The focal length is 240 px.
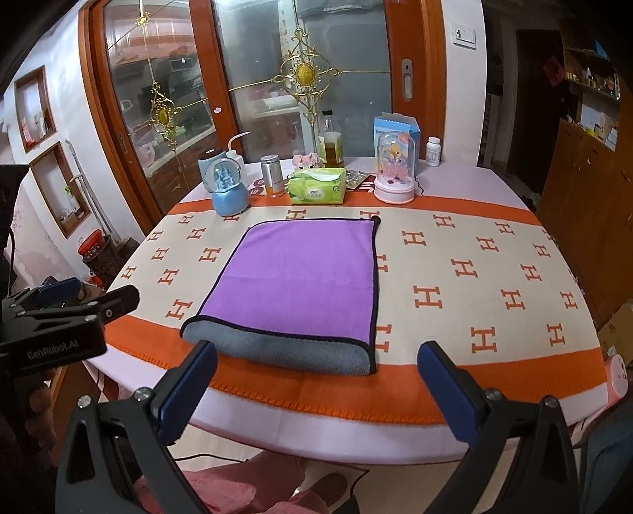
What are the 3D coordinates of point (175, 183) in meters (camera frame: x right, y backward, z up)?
(-0.789, -1.110, 0.489)

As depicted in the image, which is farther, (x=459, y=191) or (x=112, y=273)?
(x=112, y=273)

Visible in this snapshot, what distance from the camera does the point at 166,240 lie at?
57.5 centimetres

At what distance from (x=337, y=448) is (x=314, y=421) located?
0.148 feet

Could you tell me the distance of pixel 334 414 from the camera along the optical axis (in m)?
0.26

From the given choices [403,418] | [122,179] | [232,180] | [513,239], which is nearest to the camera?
[403,418]

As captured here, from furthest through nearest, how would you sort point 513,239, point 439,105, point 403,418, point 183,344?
point 439,105 > point 513,239 > point 183,344 > point 403,418

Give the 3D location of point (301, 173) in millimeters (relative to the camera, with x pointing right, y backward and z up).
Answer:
(-40, -569, 245)

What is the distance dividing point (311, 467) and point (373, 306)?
830mm

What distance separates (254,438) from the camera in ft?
0.80

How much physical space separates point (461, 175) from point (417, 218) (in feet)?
1.19

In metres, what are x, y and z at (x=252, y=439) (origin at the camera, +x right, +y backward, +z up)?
(-0.082, -0.245, -0.211)

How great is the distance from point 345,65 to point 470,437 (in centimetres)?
94.5

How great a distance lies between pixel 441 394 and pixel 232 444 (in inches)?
43.06

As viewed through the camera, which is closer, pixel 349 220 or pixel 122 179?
pixel 349 220

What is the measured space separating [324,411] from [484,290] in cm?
33.3

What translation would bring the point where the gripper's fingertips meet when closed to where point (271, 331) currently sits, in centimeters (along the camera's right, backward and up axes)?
(-7.0, -21.8, -5.2)

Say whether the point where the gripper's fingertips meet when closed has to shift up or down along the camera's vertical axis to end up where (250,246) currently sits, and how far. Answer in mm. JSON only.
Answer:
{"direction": "up", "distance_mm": 91}

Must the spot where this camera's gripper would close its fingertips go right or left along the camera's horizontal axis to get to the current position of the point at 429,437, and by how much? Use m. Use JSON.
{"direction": "right", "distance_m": 0.134}

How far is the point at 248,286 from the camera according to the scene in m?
0.42

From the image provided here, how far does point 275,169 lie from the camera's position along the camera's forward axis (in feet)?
1.96

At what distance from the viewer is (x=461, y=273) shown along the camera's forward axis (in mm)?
387

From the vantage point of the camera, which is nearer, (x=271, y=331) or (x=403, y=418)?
(x=403, y=418)

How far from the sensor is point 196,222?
614 mm

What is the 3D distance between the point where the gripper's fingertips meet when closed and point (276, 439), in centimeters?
21.0

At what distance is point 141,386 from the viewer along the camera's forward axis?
290 mm

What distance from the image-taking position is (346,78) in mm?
640
